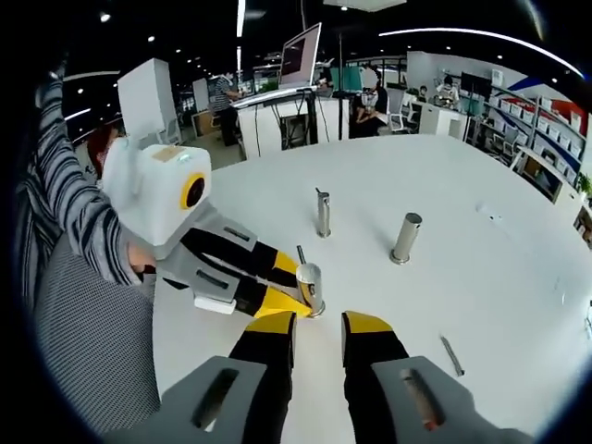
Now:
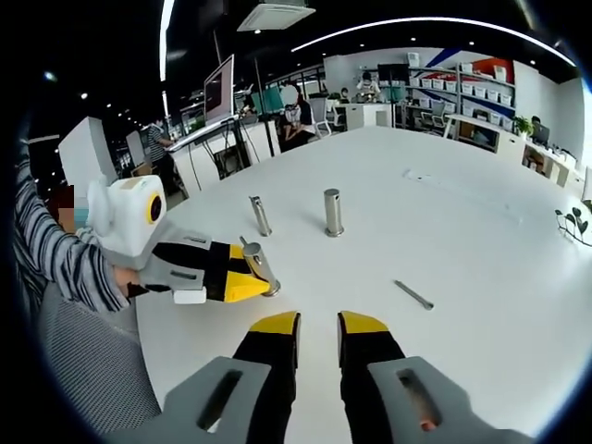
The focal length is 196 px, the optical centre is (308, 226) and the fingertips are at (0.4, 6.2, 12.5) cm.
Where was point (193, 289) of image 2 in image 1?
[221, 300]
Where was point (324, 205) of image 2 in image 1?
[400, 229]
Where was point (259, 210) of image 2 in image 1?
[324, 209]
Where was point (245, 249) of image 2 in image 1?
[300, 269]
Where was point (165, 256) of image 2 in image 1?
[195, 249]
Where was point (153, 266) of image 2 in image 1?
[177, 259]
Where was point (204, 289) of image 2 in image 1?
[234, 302]
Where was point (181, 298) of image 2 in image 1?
[204, 304]
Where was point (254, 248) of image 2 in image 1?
[312, 272]
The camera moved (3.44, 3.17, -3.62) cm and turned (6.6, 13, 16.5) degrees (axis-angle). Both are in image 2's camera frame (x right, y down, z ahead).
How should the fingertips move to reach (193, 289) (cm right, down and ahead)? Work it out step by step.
In image 1: (221, 300)
Lens distortion: large, but it mostly cancels out here
With the camera's turn undone = (221, 300) rotated by (-6.6, -13, -16.5) degrees = (188, 373)
Shift in y = 373 - 289 = 84 px
Pixels from centre = 373 - 226 = 147 px
Depth = (focal length * move down - pixels from centre * move ahead) / shift = (196 * 3.17 - 147 * (-3.62)) / 84 = (621.32 - (-532.14)) / 84 = 1153.46 / 84 = 13.7 cm
Right of the camera ≈ -9.5 cm
Down from the camera ≈ 5.2 cm
From the fingertips = (right, down, depth) - fingertips = (-9.5, 5.2, 13.7) - (0.4, 6.2, 12.5) = (-9.9, -1.0, 1.2) cm
Would closing now pinch that exact spot? no
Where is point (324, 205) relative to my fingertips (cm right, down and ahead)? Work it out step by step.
In image 1: (400, 229)
Lens distortion: too large to triangulate
Depth ≈ 25.7 cm
Right of the camera = (x - centre x) * depth / focal length = (324 - 308) * 25.7 / 196 = 2.1 cm
Down from the camera = (y - centre y) * depth / focal length = (205 - 226) * 25.7 / 196 = -2.8 cm
From the fingertips = (right, down, depth) - fingertips = (2.1, -2.8, 25.7) - (0.4, 6.2, 12.5) = (1.7, -9.0, 13.2) cm
Would closing now pinch that exact spot? no
